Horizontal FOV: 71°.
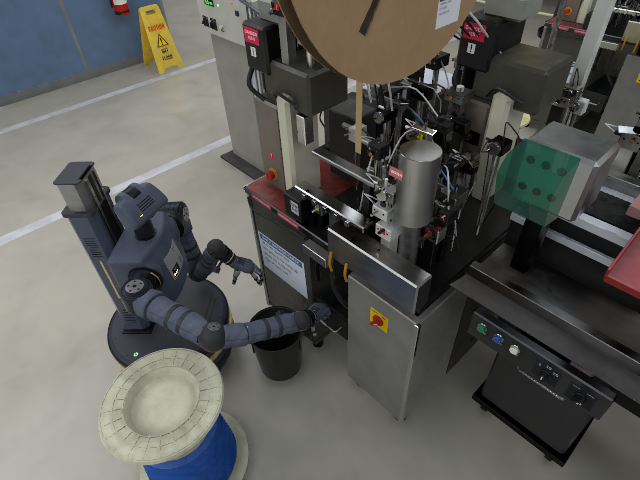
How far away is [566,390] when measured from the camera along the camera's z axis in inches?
45.05

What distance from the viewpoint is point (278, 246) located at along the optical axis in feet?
6.068

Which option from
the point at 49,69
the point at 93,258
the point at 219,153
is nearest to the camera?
the point at 93,258

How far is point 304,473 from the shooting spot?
1.735 metres

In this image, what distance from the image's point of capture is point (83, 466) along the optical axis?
1.787 metres

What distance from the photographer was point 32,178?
11.019 ft

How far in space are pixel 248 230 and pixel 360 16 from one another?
2090mm

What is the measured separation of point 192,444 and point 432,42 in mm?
1279

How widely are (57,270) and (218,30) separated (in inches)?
67.73

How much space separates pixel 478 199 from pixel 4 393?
87.82 inches

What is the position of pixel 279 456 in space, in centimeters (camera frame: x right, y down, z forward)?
(-16.2, 86.5, 178.6)

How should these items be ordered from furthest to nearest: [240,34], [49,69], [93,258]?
1. [49,69]
2. [240,34]
3. [93,258]

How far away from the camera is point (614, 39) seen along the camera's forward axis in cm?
286.7

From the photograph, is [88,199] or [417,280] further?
[88,199]

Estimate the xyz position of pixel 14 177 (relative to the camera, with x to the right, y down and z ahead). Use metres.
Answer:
(-2.308, -0.472, 3.378)

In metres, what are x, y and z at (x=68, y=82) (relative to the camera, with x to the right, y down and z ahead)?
(-2.593, -1.624, 4.611)

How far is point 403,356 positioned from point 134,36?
4.803m

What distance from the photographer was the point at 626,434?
1.797 metres

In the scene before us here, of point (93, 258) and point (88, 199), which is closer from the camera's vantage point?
point (88, 199)

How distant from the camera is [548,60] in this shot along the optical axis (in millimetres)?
1350

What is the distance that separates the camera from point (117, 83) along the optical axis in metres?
4.626

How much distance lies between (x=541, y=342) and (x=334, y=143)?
0.992 meters

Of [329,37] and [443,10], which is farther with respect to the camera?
[443,10]
